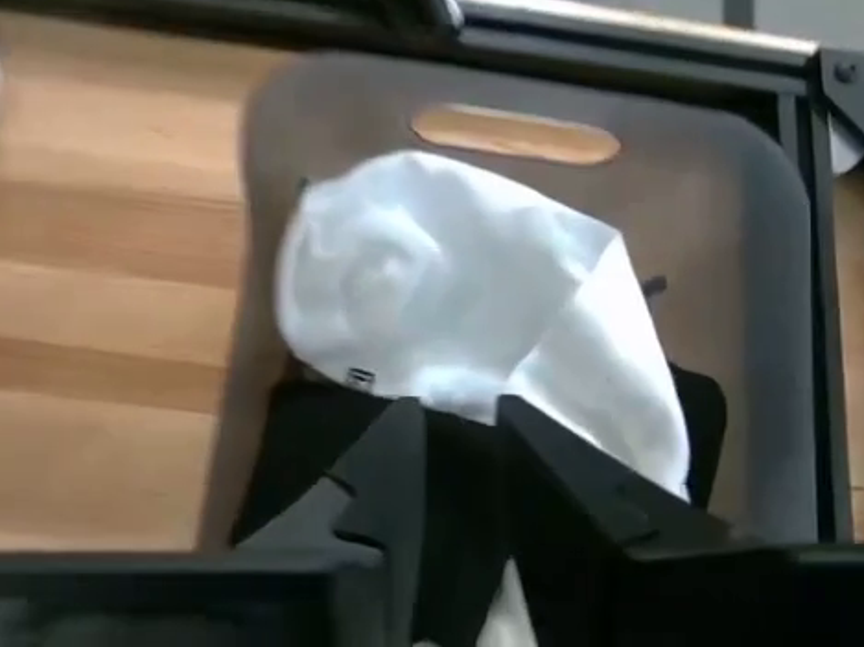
Hey, can you tell me whether the small grey bin at pixel [730, 187] is to the left of the gripper? Return JSON.
=> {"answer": false}
For a robot that picked up the white cloth at pixel [452, 286], which way would it carry it to reach the small grey bin at pixel [730, 187], left or right in the frame? Return JSON.
=> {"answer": "right"}
Which vertical direction in the image takes the gripper away from the small grey bin at pixel [730, 187], down or up? Return JSON.
=> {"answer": "down"}
To get the small grey bin at pixel [730, 187] onto the white cloth at pixel [452, 286], is the required image direction down or up? Return JSON.
=> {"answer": "down"}
